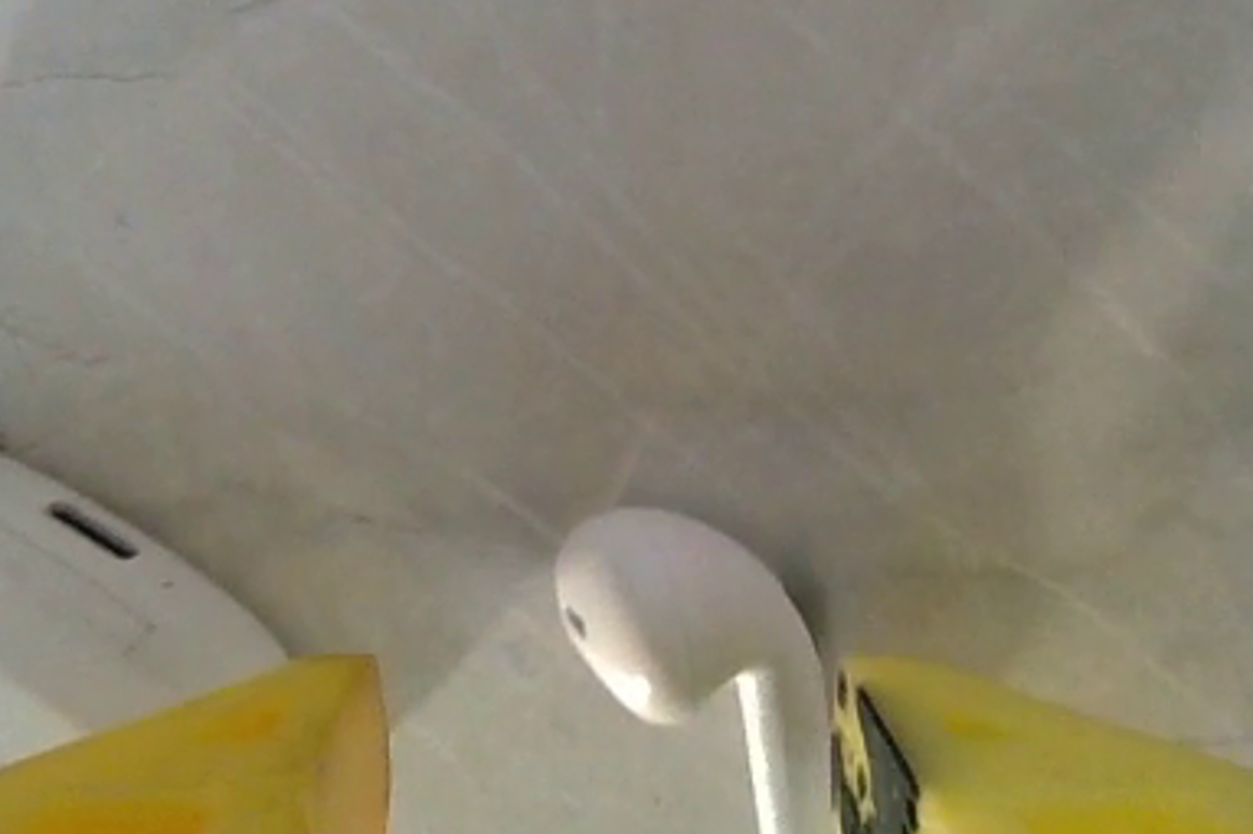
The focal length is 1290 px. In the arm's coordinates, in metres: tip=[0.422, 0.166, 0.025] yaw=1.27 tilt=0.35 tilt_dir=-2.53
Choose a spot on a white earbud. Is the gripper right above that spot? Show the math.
White earbud: at (672, 609)
Going straight down, the gripper lands at: (624, 688)
Gap right in the picture ≈ 0.003 m
Gap up in the picture ≈ 0.006 m
Picture right, in the arm's axes = (cos(yaw), sin(yaw)) = (cos(1.27), sin(1.27)) = (0.296, 0.955)
Picture up, in the arm's axes = (-sin(yaw), cos(yaw)) = (-0.955, 0.296)
Move = gap right × picture right + gap up × picture up = 0.003 × (0.296, 0.955) + 0.006 × (-0.955, 0.296) = (-0.005, 0.005) m
New position = tip + move = (0.422, 0.166) + (-0.005, 0.005) = (0.417, 0.171) m
Length of the move = √((-0.005)² + 0.005²) = 0.007 m
Lined up (within 0.02 m)? 0.007 < 0.02, so yes
